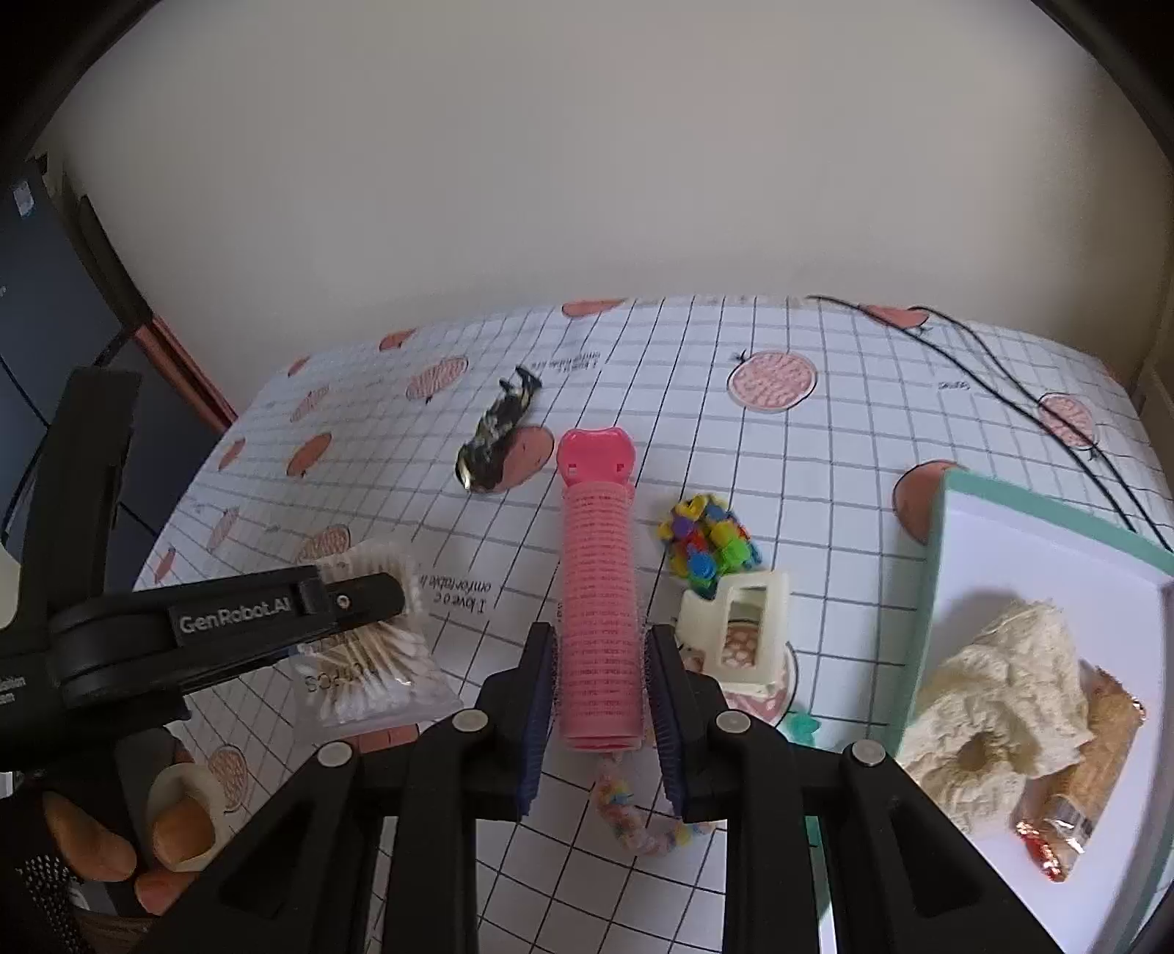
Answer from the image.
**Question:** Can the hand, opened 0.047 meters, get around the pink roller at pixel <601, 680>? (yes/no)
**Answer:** yes

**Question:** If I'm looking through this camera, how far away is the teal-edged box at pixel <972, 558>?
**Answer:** 0.178 meters

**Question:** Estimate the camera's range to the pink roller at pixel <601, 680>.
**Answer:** 0.110 meters

